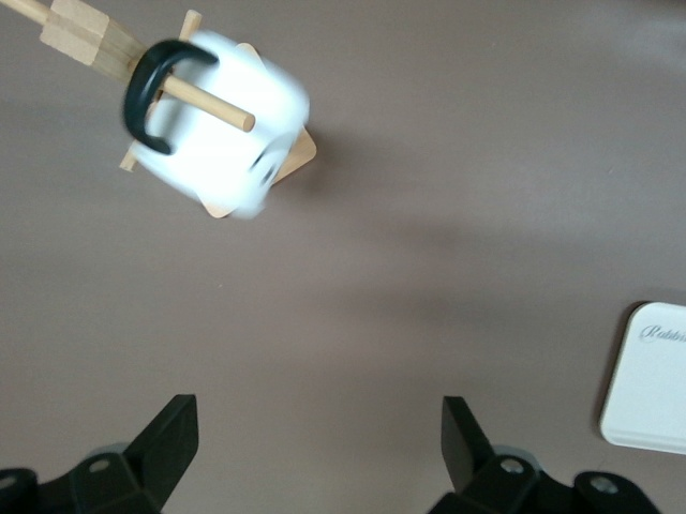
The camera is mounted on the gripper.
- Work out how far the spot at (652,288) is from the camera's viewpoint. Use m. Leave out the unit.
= 0.585
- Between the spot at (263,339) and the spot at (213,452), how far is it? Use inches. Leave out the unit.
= 7.3
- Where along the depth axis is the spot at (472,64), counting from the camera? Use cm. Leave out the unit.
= 52.7
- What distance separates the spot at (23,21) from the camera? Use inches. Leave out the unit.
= 19.5
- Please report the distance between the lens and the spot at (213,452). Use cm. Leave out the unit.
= 59.2
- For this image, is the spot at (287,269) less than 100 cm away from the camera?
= Yes.
